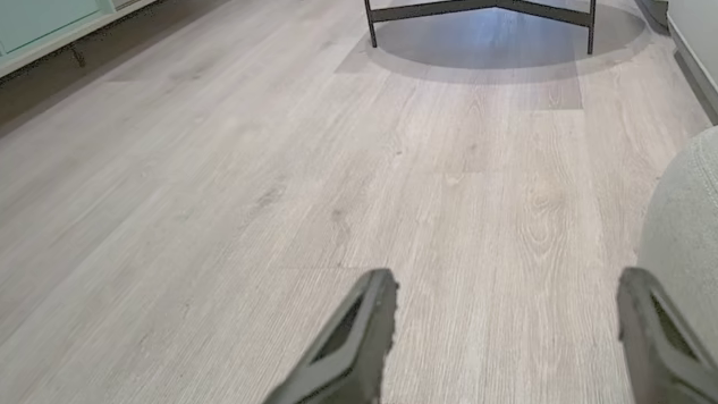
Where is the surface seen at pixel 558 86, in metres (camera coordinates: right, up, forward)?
(0.532, 0.312, 1.438)

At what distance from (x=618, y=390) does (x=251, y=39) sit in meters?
1.926

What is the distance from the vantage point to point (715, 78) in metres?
1.050

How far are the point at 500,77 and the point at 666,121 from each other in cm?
51.6

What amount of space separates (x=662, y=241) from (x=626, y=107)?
932 mm

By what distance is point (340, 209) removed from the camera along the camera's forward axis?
1.123m

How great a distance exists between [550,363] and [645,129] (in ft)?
2.342

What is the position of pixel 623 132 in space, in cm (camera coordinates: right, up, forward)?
(58.9, 15.8, 117.1)

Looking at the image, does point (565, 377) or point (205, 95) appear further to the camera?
point (205, 95)

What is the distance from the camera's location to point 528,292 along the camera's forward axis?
81.8 centimetres

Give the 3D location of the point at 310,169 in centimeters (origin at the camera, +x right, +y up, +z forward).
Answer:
(-9.8, 7.0, 127.8)

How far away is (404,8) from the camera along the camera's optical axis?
6.310ft

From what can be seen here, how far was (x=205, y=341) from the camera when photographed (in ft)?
2.924

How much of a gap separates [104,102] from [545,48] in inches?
52.53

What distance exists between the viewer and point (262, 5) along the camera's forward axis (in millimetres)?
2693

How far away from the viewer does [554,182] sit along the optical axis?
1054 mm

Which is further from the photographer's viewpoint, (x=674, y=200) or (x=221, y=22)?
(x=221, y=22)

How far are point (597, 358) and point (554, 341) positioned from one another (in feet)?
0.207

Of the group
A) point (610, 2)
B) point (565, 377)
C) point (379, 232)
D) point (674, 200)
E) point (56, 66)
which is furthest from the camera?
point (56, 66)

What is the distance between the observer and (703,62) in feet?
3.724

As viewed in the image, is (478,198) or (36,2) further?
(36,2)

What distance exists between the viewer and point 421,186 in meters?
1.133

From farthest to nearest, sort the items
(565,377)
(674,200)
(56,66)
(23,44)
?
(56,66) → (23,44) → (565,377) → (674,200)
